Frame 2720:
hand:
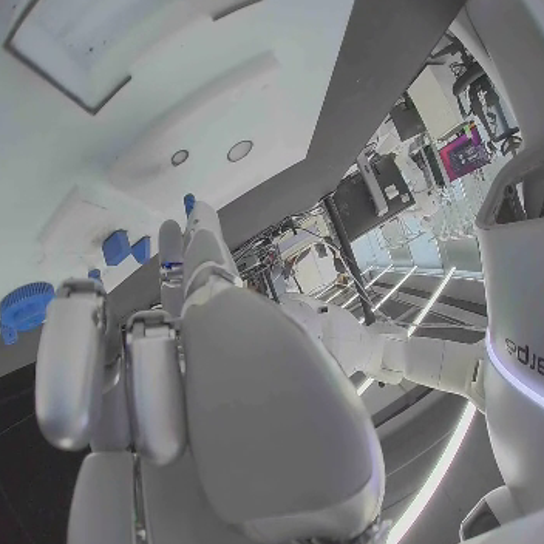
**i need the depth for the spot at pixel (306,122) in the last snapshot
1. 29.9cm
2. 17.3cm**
2

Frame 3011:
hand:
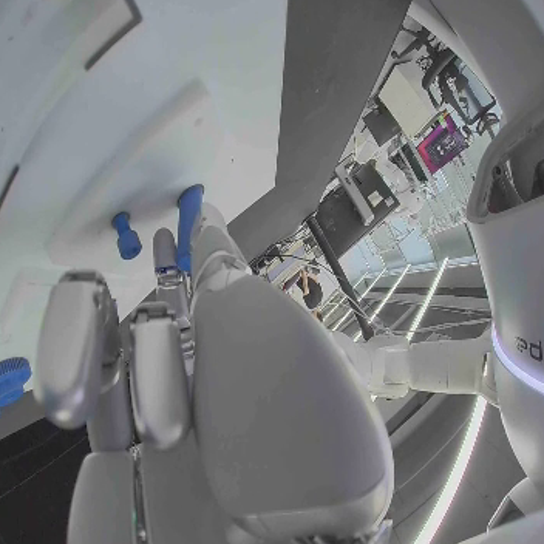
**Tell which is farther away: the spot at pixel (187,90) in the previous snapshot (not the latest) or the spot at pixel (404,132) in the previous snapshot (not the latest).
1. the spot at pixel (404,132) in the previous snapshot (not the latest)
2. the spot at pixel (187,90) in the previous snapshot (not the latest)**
1

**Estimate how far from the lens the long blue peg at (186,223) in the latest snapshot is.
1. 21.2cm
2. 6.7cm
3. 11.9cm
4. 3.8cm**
3

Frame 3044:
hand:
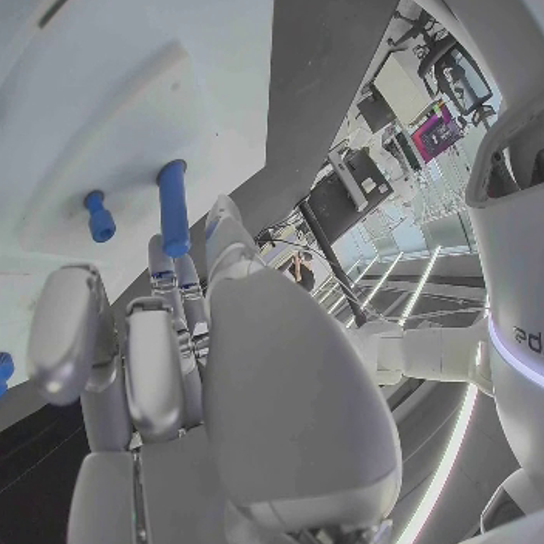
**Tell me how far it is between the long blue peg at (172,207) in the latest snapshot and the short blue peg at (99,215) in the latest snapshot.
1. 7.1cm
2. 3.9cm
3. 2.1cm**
2

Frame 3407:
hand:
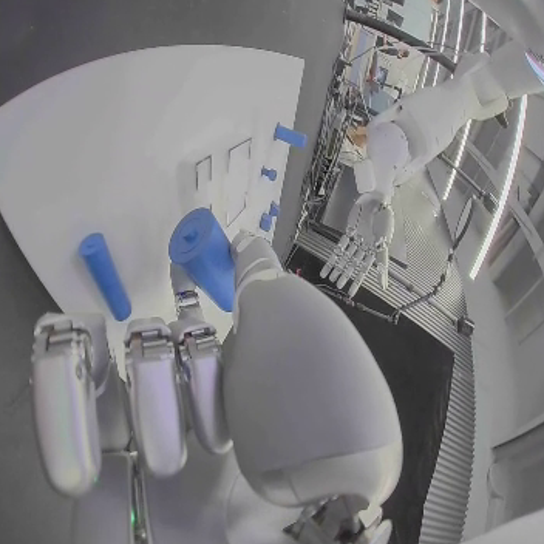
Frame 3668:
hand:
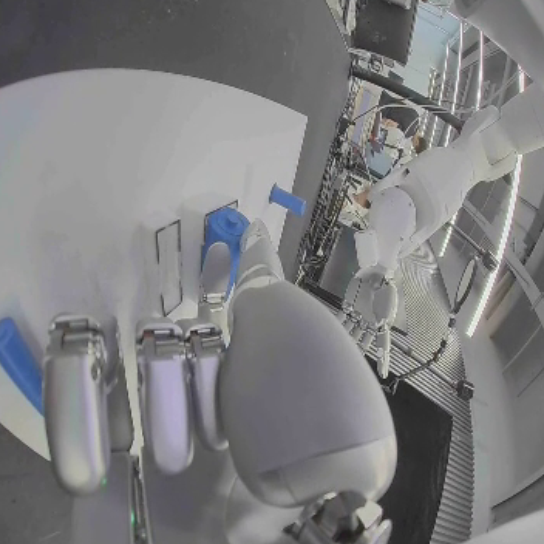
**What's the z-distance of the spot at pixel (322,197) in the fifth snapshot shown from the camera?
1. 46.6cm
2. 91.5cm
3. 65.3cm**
3

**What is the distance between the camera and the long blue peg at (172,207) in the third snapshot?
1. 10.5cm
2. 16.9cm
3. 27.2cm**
1

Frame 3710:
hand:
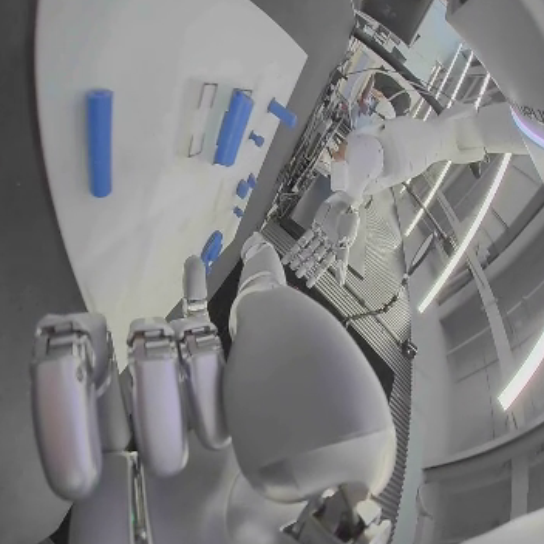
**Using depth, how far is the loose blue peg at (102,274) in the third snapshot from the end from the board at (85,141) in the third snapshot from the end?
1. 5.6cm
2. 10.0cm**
1

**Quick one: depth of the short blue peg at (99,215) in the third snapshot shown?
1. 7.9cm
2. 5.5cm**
1

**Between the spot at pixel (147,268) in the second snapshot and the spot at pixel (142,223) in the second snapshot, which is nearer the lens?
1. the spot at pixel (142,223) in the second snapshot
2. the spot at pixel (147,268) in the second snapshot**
1

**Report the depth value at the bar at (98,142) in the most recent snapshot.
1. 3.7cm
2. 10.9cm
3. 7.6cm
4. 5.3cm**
3

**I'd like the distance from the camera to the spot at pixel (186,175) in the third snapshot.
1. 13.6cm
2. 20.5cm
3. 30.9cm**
1

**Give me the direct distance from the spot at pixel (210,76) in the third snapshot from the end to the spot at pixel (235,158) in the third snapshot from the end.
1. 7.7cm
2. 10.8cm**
1

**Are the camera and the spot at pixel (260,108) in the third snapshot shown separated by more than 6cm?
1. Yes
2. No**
1

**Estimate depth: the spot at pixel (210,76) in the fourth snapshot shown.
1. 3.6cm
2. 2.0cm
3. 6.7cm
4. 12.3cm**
4

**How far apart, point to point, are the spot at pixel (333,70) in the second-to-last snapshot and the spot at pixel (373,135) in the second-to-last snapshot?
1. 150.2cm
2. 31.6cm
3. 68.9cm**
3

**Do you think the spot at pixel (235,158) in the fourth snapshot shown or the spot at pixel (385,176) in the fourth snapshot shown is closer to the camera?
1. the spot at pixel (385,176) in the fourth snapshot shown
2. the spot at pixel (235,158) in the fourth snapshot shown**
2

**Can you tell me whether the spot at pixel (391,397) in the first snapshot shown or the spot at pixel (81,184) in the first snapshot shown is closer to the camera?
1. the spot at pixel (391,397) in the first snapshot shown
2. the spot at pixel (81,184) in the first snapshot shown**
2

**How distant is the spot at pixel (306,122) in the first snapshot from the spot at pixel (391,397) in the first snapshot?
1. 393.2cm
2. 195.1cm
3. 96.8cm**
1

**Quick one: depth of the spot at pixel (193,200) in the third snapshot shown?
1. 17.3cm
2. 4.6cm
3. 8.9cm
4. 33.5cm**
1

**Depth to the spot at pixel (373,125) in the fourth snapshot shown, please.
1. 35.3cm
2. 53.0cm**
1

